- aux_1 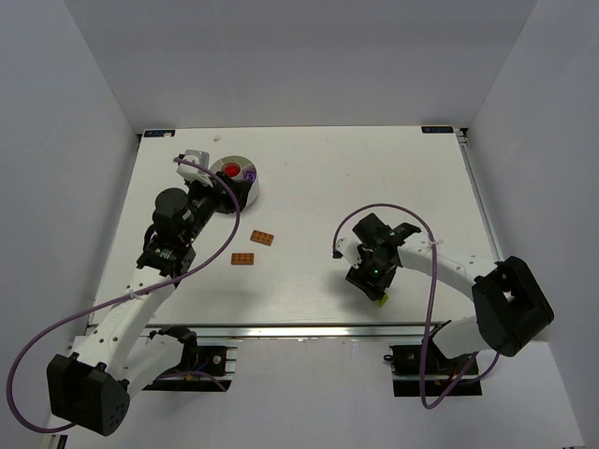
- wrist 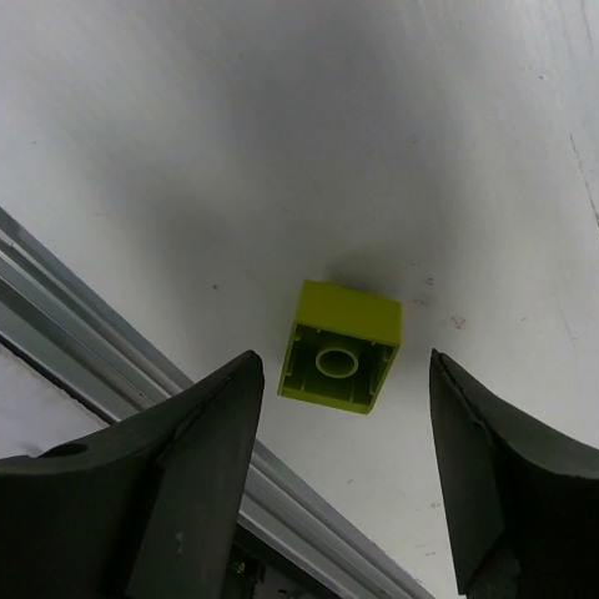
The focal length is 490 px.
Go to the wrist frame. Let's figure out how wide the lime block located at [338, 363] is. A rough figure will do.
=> About 3 centimeters across.
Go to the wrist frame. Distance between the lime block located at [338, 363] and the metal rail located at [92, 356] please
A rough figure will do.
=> Just about 10 centimeters.
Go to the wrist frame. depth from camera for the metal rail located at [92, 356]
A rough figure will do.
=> 19 centimeters from the camera.
